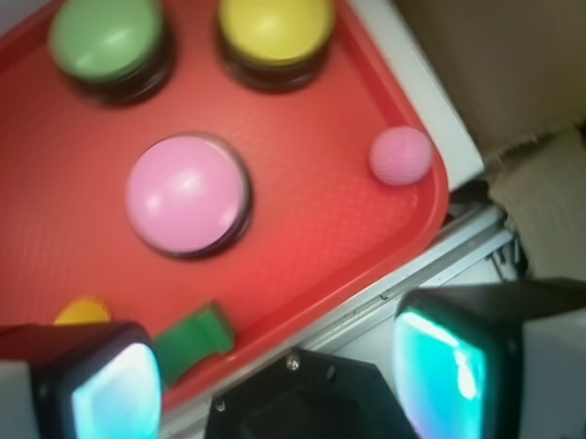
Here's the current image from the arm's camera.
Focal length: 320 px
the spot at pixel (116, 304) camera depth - 22 centimeters
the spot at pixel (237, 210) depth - 20 centimeters
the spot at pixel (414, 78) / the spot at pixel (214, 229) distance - 20 centimeters
